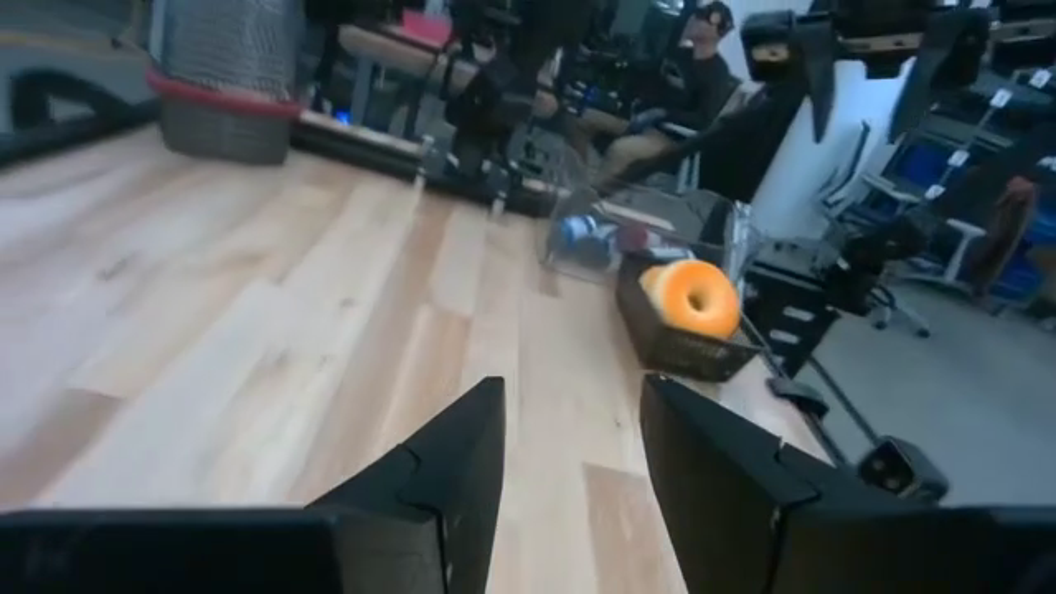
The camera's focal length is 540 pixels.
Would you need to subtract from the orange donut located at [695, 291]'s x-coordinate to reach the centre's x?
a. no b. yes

b

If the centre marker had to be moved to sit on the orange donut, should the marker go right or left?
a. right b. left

a

